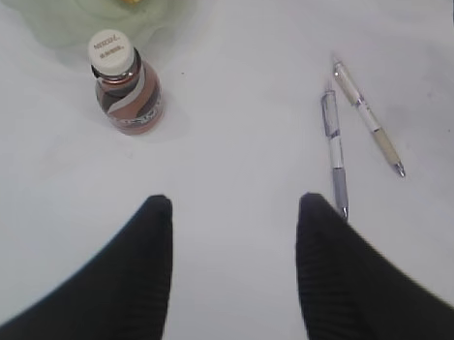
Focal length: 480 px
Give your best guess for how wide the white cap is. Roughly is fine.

About 0.03 m.

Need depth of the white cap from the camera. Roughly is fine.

About 0.34 m.

